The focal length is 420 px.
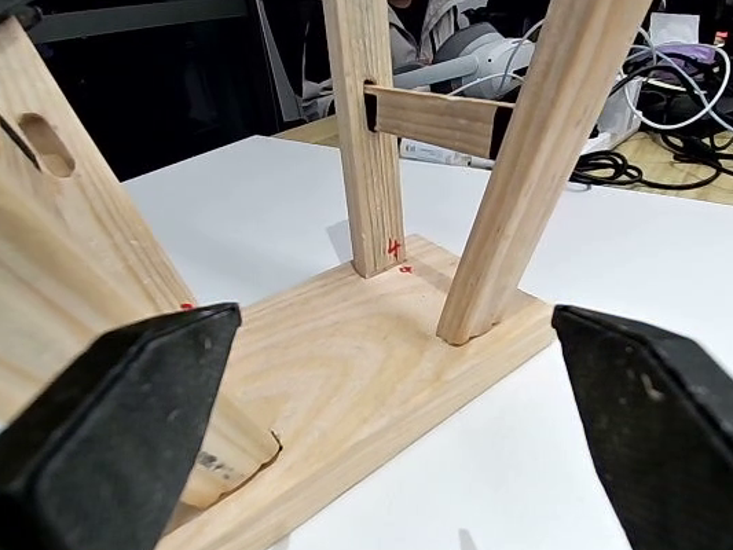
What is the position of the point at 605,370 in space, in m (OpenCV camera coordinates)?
(0.043, 0.017, 0.073)

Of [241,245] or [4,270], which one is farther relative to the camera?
[241,245]

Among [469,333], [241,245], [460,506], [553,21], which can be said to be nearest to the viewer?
[553,21]

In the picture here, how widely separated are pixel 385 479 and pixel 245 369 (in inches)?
3.60

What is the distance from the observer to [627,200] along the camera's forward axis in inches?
15.51

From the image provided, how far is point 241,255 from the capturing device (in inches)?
15.51

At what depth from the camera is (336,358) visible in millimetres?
221

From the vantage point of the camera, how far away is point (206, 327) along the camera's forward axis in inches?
3.37

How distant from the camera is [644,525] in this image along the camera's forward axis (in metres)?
0.062

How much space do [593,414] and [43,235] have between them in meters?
0.119

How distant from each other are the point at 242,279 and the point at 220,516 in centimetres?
22.2

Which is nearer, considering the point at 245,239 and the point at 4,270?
the point at 4,270

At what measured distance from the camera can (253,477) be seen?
0.173 meters

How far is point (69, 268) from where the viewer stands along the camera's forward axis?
0.100 metres

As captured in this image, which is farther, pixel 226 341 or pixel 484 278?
pixel 484 278

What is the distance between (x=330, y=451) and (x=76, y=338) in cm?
10.9

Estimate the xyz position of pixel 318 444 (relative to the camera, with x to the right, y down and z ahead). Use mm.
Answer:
(-21, 74, 182)

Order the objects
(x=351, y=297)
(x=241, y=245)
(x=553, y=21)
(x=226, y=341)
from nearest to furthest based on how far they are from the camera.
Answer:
(x=226, y=341) < (x=553, y=21) < (x=351, y=297) < (x=241, y=245)

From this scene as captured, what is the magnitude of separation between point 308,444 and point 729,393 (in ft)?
0.526

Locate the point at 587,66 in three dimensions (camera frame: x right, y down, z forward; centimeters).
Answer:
(7.5, -7.1, 14.0)

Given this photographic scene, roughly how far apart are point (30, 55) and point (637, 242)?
40.2 centimetres

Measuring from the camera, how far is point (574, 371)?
87 millimetres

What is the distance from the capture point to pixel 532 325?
0.229m
